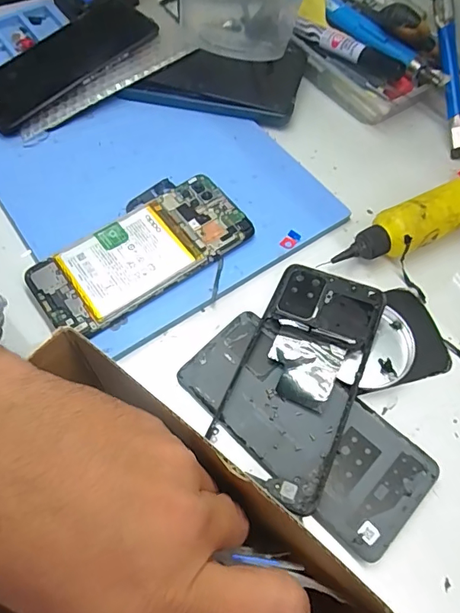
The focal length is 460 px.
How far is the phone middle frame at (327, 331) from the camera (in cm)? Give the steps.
Edge pixels: (369, 287), (286, 509)
Physical size across the line of sight ≈ 15.2 cm
Size in pixels = √((369 − 286)² + (509 − 287)²) = 237 px
Depth = focal length × physical size ÷ size in pixels = 460 × 15.2 ÷ 237 = 29.5 cm
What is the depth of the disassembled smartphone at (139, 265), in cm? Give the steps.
Edge pixels: (39, 310), (227, 198)
Physical size across the line of sight ≈ 15.9 cm
Size in pixels = √((227 − 39)² + (310 − 198)²) = 219 px
Depth = focal length × physical size ÷ size in pixels = 460 × 15.9 ÷ 219 = 33.4 cm
